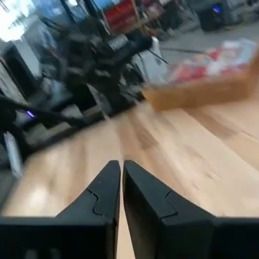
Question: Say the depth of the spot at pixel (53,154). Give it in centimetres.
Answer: 73.7 centimetres

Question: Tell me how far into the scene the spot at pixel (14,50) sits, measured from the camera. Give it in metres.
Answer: 1.768 metres

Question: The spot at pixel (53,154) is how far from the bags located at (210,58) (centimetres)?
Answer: 53.3 centimetres

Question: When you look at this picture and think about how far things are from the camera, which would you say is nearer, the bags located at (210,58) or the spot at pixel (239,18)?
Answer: the bags located at (210,58)

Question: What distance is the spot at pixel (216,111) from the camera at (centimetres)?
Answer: 53.9 centimetres

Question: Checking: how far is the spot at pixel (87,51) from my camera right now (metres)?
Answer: 0.629 metres

